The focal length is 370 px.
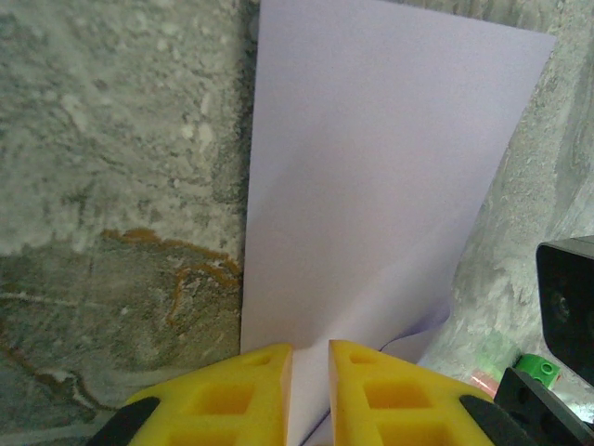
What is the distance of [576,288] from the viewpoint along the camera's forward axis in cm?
11.5

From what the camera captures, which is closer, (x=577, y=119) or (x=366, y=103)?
(x=366, y=103)

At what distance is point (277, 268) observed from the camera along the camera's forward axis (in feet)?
0.253

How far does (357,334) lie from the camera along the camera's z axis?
0.112 metres

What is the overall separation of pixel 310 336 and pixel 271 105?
0.061 metres

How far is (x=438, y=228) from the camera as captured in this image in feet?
0.387

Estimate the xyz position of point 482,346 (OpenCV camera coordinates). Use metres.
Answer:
(0.115, 0.078, 0.230)

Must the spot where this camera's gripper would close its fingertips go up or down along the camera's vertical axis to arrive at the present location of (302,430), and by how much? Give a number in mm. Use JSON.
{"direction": "down", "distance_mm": 31}

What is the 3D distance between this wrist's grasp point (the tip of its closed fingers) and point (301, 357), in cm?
0.4

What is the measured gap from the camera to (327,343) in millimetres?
103

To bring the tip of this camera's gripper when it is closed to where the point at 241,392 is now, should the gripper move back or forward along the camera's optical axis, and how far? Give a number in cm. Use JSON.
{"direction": "back", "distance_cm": 2.3}

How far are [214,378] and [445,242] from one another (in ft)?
0.294

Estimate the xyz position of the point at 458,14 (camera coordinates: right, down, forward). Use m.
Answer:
(0.036, -0.048, 0.082)

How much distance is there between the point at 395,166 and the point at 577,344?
0.092 meters

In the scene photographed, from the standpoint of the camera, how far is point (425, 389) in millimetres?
65

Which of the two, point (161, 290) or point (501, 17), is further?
point (501, 17)

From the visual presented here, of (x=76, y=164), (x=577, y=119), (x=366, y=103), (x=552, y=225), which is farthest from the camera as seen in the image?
(x=552, y=225)

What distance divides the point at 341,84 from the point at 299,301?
49mm

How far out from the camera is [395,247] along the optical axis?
4.14 inches

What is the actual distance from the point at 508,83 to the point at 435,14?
1.82 inches

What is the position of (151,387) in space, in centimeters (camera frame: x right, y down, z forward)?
(-2.8, 3.0, 6.7)

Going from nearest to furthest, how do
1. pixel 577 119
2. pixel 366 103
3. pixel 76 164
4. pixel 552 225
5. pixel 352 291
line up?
1. pixel 76 164
2. pixel 366 103
3. pixel 352 291
4. pixel 577 119
5. pixel 552 225

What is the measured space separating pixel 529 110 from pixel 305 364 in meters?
0.116

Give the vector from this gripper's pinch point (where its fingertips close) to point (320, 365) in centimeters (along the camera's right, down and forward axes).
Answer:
(0.4, 0.6, 1.2)

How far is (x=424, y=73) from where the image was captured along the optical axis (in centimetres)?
8.1

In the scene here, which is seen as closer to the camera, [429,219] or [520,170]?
[429,219]

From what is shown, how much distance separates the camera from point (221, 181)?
60 millimetres
